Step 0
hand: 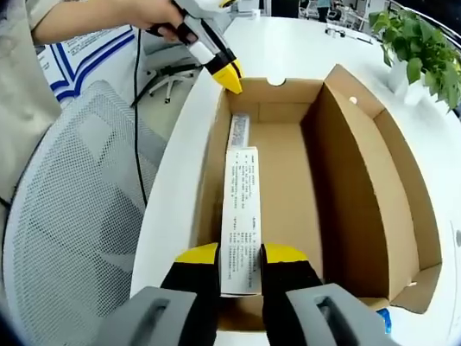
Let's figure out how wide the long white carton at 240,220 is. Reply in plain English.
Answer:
I'd put it at 0.026 meters.
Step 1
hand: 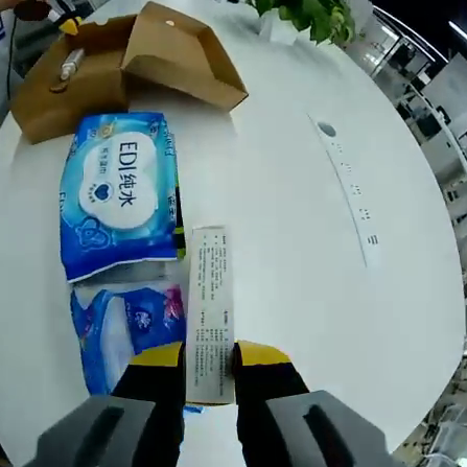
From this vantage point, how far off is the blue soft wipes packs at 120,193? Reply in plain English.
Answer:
Somewhere near 0.180 meters.
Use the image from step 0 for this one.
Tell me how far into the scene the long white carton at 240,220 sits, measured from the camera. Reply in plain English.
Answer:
It's about 0.121 meters away.
